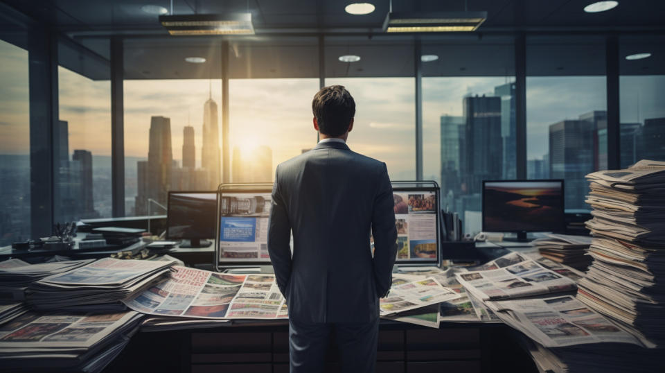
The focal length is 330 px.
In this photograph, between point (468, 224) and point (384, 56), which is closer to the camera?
point (468, 224)

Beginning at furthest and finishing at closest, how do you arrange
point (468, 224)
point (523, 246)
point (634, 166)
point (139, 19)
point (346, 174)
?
1. point (139, 19)
2. point (468, 224)
3. point (523, 246)
4. point (634, 166)
5. point (346, 174)

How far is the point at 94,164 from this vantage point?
420 cm

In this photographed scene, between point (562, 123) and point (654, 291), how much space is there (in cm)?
399

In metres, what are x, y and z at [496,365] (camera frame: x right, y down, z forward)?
(0.80, 0.88, 1.60)

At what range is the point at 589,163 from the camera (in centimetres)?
432

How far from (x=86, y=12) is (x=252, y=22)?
2.30 metres

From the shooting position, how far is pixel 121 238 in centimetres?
216

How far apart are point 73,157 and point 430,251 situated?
14.9 ft

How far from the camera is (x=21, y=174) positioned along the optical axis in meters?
3.59

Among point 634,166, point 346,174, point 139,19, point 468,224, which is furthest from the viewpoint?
point 139,19

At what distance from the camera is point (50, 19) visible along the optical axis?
386cm

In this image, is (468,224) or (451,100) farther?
(451,100)

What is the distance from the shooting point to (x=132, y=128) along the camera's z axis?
4.26 metres

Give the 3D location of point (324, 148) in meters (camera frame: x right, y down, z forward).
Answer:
(-0.03, -0.12, 1.08)

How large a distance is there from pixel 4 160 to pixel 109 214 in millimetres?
1172

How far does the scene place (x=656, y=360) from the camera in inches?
42.0

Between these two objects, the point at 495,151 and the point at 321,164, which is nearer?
the point at 321,164

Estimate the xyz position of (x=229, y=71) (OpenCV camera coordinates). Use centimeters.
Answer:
(-138, -154, 437)

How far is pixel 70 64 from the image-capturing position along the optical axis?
4.18 metres

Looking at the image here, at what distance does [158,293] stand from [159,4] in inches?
132

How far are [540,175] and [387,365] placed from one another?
3.98 m

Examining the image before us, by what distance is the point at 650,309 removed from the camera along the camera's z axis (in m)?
1.09
